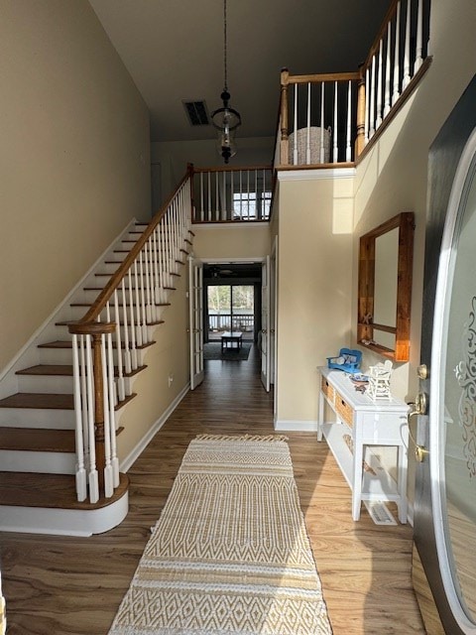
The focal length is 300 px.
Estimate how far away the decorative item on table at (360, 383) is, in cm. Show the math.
Opposite edges: (361, 373), (361, 393)
Physical size ~ 15.1 cm
Size in pixels = 393 - 373 = 20 px
Distance = focal length * physical size / size in pixels = 300 * 15.1 / 20 = 226.5 cm
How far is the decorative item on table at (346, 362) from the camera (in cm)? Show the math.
Opposite edges: (327, 361), (362, 361)
Physical size ~ 30.8 cm
Size in pixels = 362 - 327 = 35 px
Distance = focal length * physical size / size in pixels = 300 * 30.8 / 35 = 264.0 cm
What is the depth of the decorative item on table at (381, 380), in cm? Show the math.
Opposite edges: (385, 360), (384, 400)
Physical size ~ 26.4 cm
Size in pixels = sqrt((385 - 384)**2 + (400 - 360)**2) = 40 px
Distance = focal length * physical size / size in pixels = 300 * 26.4 / 40 = 198.0 cm
